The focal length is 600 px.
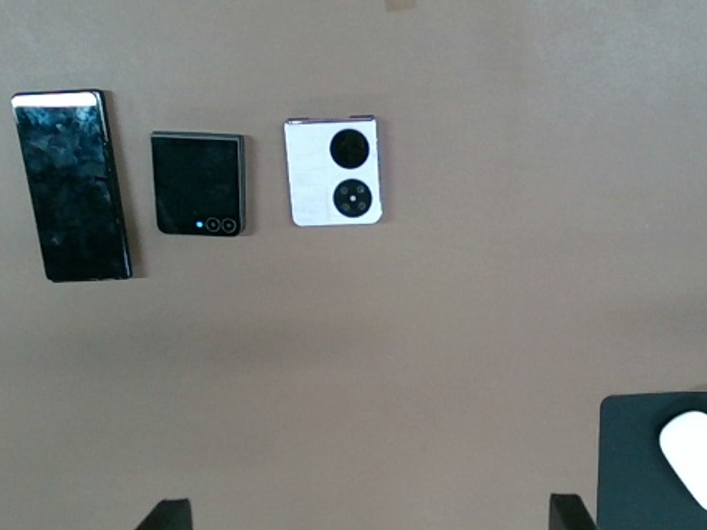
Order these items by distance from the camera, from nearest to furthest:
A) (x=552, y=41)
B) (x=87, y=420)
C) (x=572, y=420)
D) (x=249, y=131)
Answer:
1. (x=552, y=41)
2. (x=249, y=131)
3. (x=572, y=420)
4. (x=87, y=420)

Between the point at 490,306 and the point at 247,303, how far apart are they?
8.44 inches

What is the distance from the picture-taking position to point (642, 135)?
18.81 inches

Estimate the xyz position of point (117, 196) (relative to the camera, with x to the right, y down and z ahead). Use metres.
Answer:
(-0.196, -0.057, 0.525)

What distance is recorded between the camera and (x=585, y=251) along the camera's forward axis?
1.656 ft

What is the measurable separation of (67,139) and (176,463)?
1.011 ft

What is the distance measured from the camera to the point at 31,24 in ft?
1.645

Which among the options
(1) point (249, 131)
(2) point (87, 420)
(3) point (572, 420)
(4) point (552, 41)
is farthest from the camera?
(2) point (87, 420)

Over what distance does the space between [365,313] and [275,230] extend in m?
0.106

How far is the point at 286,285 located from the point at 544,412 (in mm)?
265

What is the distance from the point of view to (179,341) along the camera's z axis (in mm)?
557

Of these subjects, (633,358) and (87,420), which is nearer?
(633,358)

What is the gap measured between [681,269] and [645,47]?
190 millimetres

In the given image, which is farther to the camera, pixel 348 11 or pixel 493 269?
pixel 493 269

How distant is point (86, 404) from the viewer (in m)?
0.580

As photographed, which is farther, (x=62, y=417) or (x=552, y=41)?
(x=62, y=417)

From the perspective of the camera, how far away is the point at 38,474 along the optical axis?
0.601 metres

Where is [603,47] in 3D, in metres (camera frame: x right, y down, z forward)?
(0.199, -0.173, 0.465)

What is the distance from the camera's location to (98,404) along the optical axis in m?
0.579

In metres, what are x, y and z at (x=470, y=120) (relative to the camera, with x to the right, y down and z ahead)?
(0.096, -0.118, 0.489)

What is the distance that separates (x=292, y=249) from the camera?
0.528 meters

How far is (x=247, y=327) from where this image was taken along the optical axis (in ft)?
1.799

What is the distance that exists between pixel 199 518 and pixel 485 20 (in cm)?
52.6
